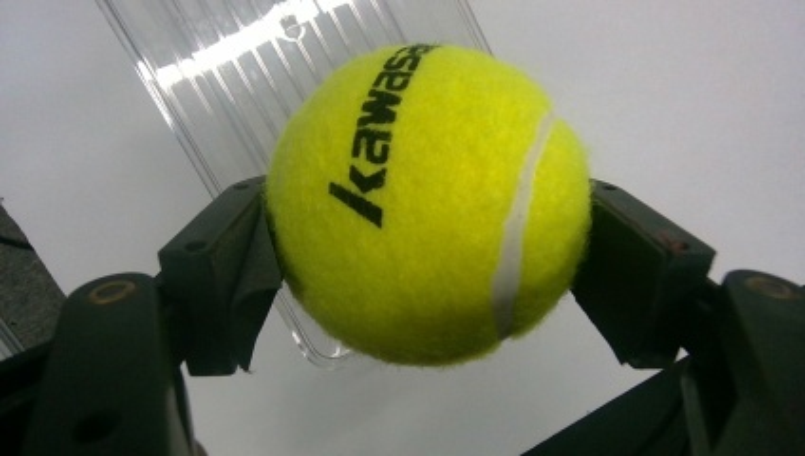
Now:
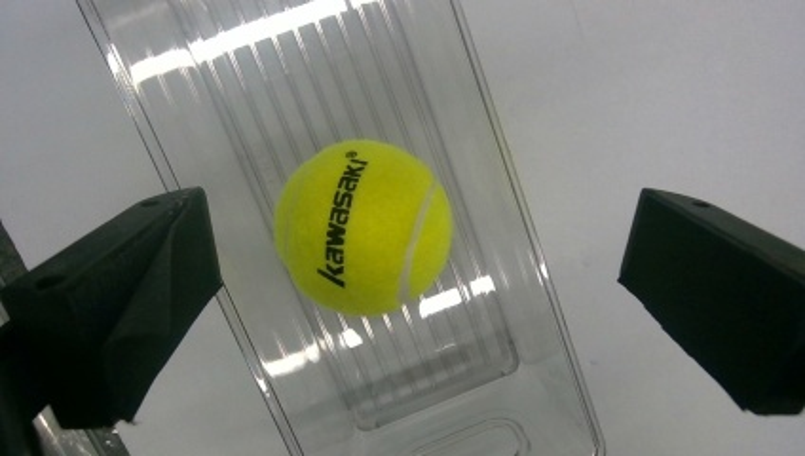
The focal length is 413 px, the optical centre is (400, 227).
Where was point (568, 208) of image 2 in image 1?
[521, 43]
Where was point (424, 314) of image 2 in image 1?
hidden
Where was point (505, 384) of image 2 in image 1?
hidden
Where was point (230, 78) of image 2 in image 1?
out of view
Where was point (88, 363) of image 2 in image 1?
on the gripper
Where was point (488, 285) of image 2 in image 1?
hidden
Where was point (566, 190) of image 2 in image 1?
[517, 25]
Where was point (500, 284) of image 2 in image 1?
hidden
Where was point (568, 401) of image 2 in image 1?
hidden
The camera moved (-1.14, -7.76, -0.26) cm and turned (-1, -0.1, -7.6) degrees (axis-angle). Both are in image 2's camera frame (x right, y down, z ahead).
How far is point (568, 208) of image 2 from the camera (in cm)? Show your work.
In image 1: (521, 43)
Lens distortion: small
Without the rotation = (521, 43) rotated by (1, 0.1, 7.6) degrees = (547, 52)
Parallax in y = 52 − 208 = -156 px
Pixels from centre = 52 − 227 = -175 px
Depth = (focal length × move down − pixels from centre × move ahead) / parallax = (413 × (-7.76) − (-175) × (-0.26)) / (-156) = (-3204.88 − 45.5) / (-156) = -3250.38 / (-156) = 20.8 cm
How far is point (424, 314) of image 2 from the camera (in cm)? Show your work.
In image 1: hidden, so can't triangulate
Depth ≈ 20.6 cm
